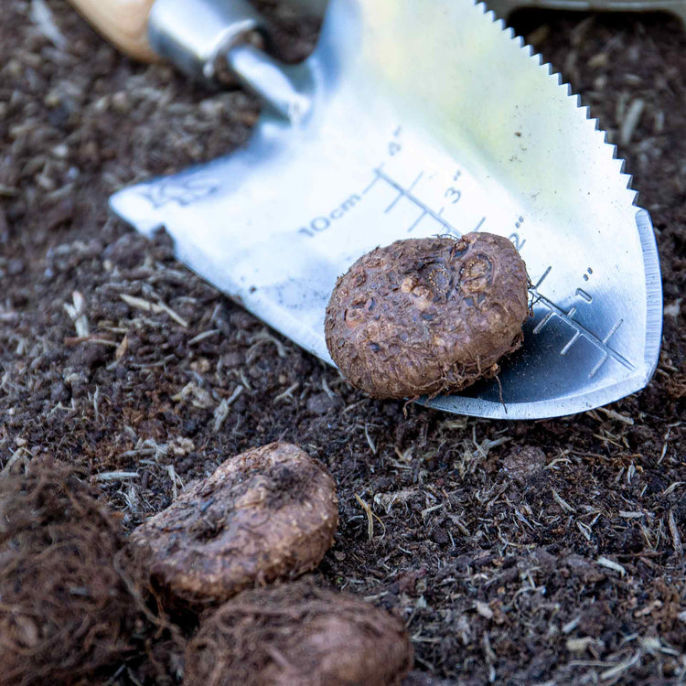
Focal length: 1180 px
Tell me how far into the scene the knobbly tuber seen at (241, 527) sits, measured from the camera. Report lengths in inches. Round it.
11 inches.
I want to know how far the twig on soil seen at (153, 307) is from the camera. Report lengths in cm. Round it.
36 centimeters.
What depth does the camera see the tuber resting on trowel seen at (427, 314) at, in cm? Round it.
30 centimeters.
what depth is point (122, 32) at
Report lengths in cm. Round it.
43 centimeters.
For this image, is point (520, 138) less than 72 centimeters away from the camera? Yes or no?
Yes.
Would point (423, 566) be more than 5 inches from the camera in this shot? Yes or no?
Yes.
